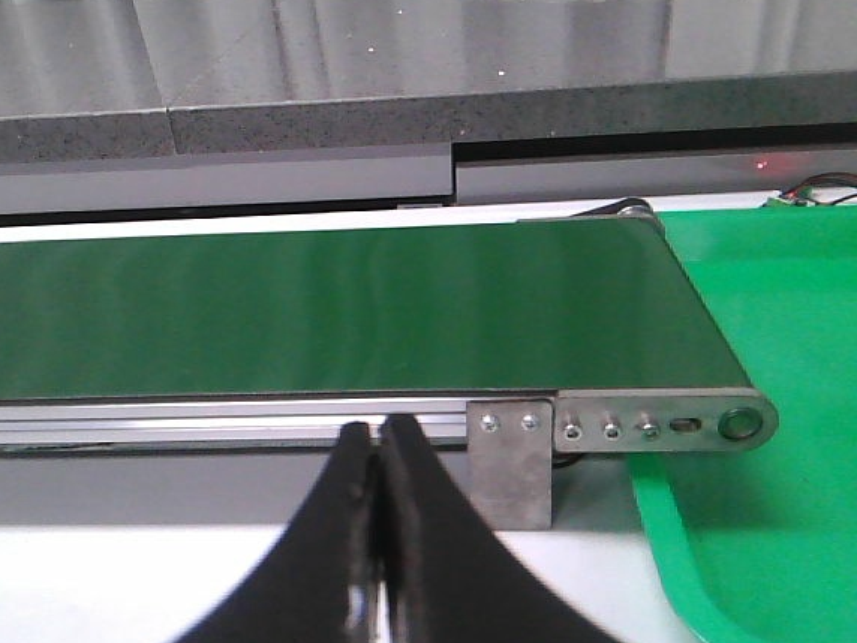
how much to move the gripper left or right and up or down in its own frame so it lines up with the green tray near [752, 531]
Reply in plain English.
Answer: The alignment correction needed for the green tray near [752, 531] in the end effector's frame is 152 millimeters right and 135 millimeters down.
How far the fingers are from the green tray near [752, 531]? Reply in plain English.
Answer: From the end effector fingertips to the green tray near [752, 531] it is 254 millimeters.
